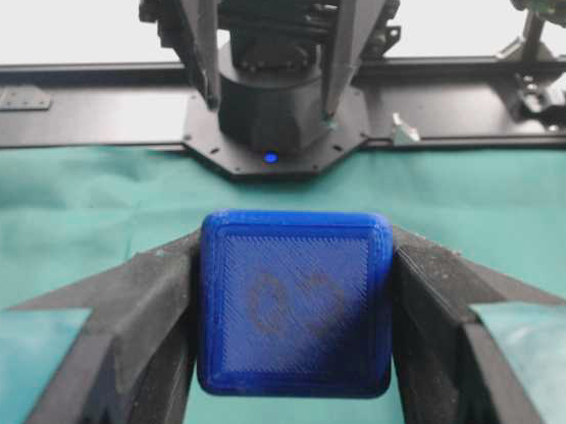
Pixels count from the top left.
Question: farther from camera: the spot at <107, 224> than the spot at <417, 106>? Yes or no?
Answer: No.

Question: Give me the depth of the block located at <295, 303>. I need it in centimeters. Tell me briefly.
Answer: 14.4 centimeters from the camera.

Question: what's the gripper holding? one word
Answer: block

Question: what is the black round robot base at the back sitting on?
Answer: It's on a dark plate attached to the dark metal beam along the far edge of the table.

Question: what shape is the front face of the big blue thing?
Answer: roughly square with rounded corners

